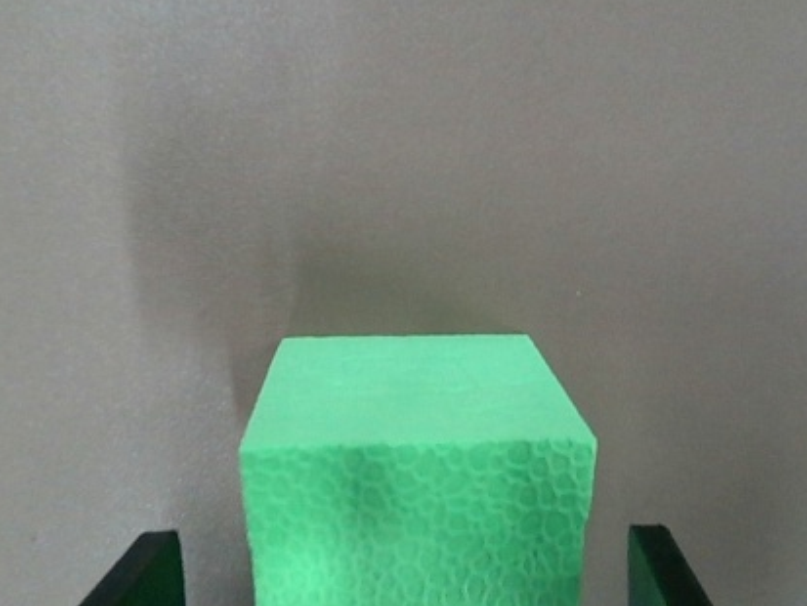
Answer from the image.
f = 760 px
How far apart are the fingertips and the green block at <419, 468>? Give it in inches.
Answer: 1.9 in
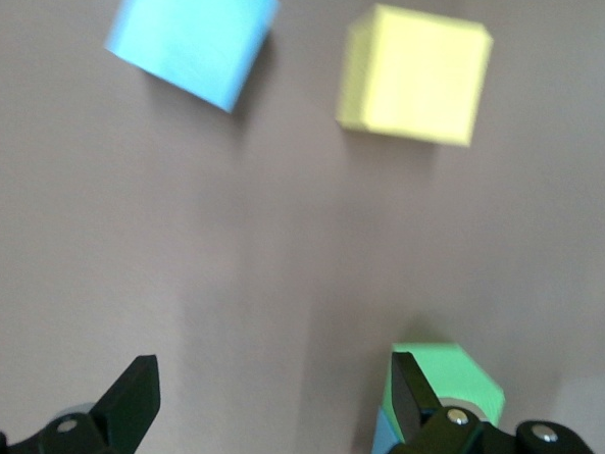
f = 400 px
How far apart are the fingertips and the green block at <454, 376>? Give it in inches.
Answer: 7.1 in
